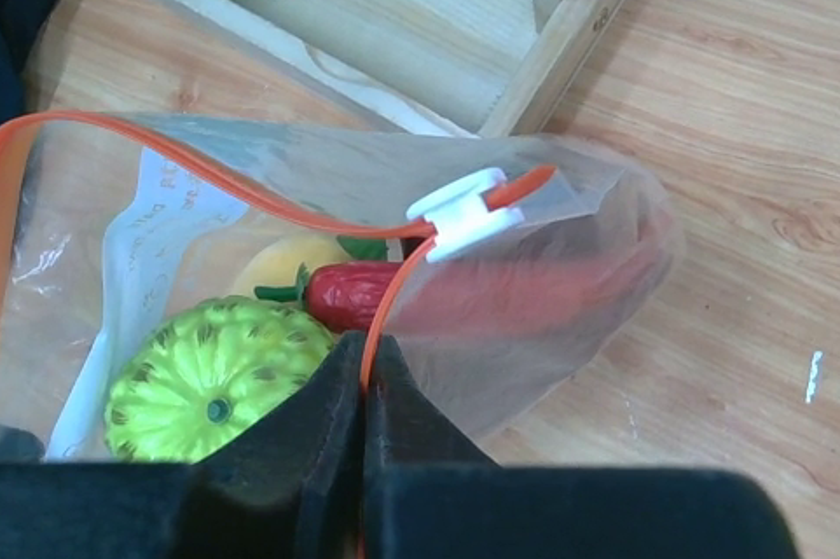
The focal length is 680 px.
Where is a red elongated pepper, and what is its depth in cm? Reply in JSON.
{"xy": [339, 294], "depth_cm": 21.0}
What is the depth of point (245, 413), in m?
0.19
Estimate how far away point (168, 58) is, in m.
0.46
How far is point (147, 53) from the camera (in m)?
0.47
